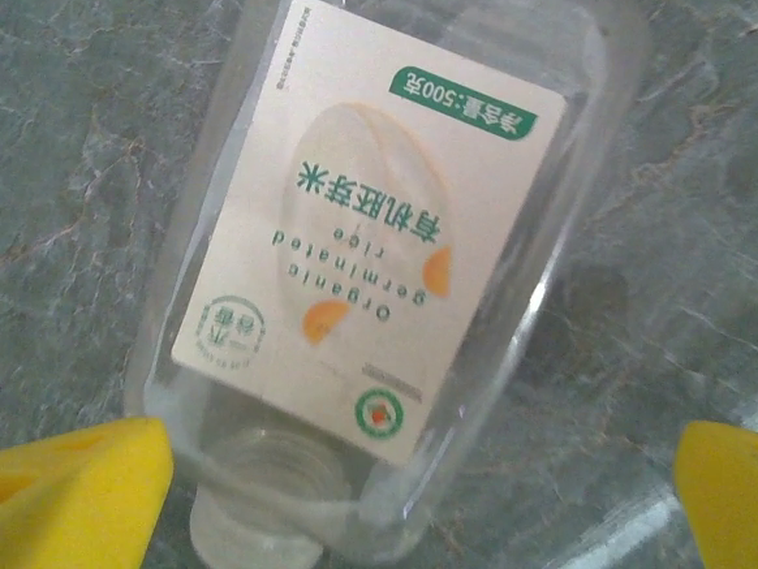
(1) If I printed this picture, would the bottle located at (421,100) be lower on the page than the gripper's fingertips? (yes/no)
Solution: No.
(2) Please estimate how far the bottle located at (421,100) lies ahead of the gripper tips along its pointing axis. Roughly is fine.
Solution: 4 cm along the approach axis.
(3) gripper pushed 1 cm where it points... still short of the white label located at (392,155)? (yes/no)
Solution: yes
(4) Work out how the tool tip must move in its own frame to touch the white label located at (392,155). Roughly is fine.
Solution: You'd move 1 cm left, 4 cm up and 4 cm forward.
